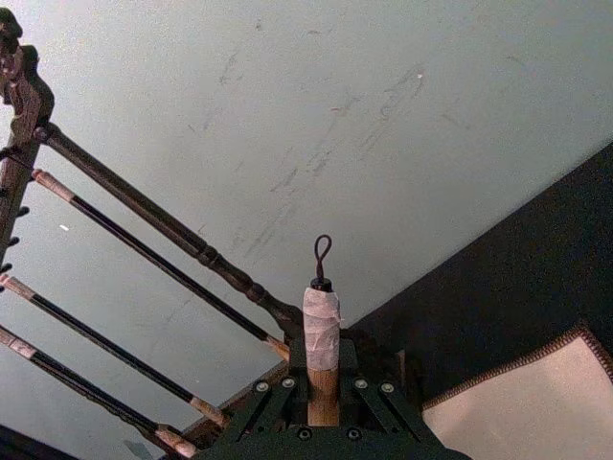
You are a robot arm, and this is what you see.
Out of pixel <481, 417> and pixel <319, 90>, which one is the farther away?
Pixel <319, 90>.
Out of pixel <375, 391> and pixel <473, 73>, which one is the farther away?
Pixel <473, 73>.
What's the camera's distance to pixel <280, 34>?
12.4 in.
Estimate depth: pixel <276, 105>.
13.7 in.
